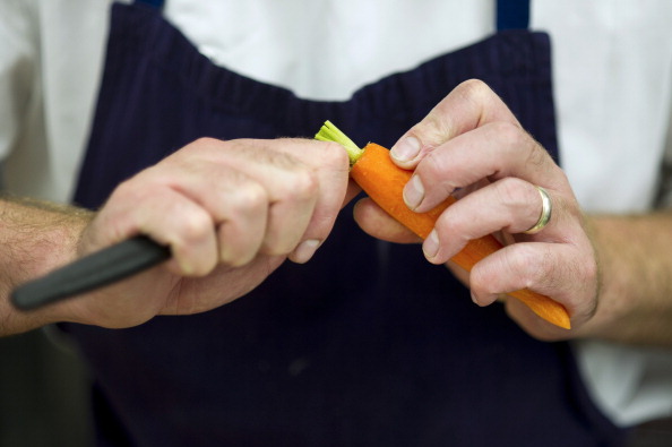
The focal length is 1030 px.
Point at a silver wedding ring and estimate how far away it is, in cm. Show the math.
Position in the image: (543, 213)
Edge pixels: (535, 233), (546, 191)
Size in the image = sqrt((546 - 535)**2 + (233 - 191)**2) = 43 px
Real size ~ 1.9 cm
Depth = focal length * real size / size in the image = 1030 * 1.9 / 43 = 45.5 cm
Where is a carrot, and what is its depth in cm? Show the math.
Position in the image: (422, 223)
Edge pixels: (320, 130), (569, 327)
Size in the image = sqrt((569 - 320)**2 + (327 - 130)**2) = 318 px
Real size ~ 14.5 cm
Depth = focal length * real size / size in the image = 1030 * 14.5 / 318 = 47.0 cm
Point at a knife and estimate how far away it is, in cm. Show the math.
Position in the image: (91, 273)
Edge pixels: (11, 302), (164, 246)
Size in the image = sqrt((164 - 11)**2 + (302 - 246)**2) = 163 px
Real size ~ 6.0 cm
Depth = focal length * real size / size in the image = 1030 * 6.0 / 163 = 37.9 cm
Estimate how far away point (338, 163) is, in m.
0.44
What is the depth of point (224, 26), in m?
0.55
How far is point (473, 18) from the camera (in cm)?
54.6
